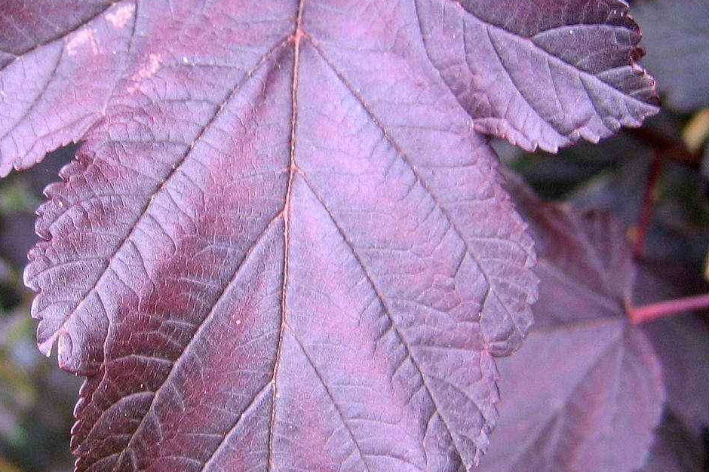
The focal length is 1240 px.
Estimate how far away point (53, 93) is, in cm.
12.6
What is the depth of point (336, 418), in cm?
11.9
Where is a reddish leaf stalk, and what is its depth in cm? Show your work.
Location: (647, 204)
Endpoints: (636, 258), (658, 153)
Span in the image = sqrt((658 - 636)^2 + (258 - 153)^2) = 107 px
Real span: about 1.4 cm
Depth = focal length * real span / span in the image = 1240 * 1.4 / 107 = 16.2 cm
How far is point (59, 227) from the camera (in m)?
0.12
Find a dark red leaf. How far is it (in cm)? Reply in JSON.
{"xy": [563, 386], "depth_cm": 14.9}
